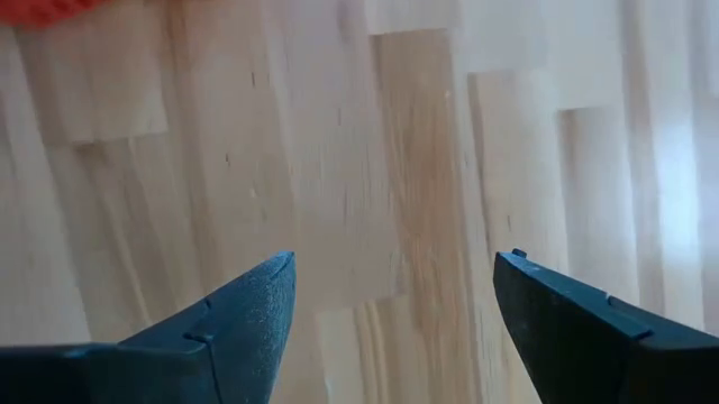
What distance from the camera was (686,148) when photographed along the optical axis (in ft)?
0.654

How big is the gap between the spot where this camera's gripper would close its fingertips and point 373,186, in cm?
6.0

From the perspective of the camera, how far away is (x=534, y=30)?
0.574 ft

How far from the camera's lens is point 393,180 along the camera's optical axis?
165 millimetres

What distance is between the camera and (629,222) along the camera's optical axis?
194 millimetres

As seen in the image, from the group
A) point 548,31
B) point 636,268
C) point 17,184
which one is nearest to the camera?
point 17,184

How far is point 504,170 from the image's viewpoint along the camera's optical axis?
0.578ft

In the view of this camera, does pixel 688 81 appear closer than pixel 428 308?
No

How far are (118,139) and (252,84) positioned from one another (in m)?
0.056

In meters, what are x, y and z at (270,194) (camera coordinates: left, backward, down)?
(0.039, -0.154, -0.004)

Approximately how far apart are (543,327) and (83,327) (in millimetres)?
163

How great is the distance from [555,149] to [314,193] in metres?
0.122

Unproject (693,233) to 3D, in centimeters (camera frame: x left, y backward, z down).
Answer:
(-18.7, -20.4, 1.7)

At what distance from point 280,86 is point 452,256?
10.8 centimetres

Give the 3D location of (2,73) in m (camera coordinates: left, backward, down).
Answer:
(0.130, -0.131, -0.047)

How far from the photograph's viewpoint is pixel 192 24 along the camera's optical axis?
0.469ft

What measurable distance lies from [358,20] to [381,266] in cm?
10.8

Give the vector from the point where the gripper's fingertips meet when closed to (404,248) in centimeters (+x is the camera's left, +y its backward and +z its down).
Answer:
(-0.8, -5.9, 0.2)

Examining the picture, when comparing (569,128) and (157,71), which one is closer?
(157,71)

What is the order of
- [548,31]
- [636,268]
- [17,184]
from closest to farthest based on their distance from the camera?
1. [17,184]
2. [548,31]
3. [636,268]

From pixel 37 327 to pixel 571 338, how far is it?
18.0 centimetres

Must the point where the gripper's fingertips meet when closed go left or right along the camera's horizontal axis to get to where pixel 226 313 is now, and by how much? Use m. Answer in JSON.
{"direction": "left", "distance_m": 0.036}

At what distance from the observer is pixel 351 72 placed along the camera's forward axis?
15.7 cm

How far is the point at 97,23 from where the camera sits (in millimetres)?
136

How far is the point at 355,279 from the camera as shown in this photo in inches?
6.45

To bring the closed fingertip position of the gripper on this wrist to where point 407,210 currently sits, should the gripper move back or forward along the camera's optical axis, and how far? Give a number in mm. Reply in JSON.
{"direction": "forward", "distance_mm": 58}
